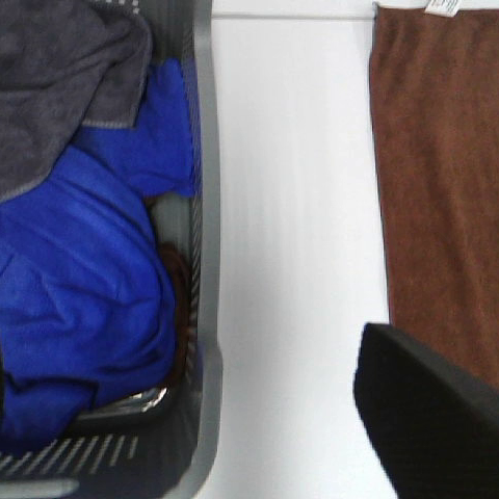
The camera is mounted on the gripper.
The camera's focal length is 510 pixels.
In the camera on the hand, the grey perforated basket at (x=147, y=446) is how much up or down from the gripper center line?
Down: 171 millimeters
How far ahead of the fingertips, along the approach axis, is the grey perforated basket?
153 millimeters
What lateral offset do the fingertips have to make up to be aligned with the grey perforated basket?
Left: 18 millimeters
